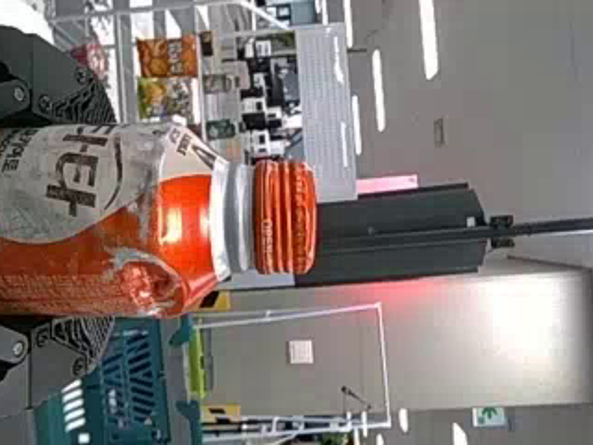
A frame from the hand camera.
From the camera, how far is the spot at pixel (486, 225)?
~1.46 m
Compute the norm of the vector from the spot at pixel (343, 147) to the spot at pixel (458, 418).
~3.06 m
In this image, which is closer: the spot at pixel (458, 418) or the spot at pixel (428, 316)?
The spot at pixel (428, 316)
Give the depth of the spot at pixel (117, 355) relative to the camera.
~0.52 m
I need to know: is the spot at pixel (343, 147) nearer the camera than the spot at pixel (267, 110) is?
Yes
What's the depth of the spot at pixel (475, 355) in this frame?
~2.20 m
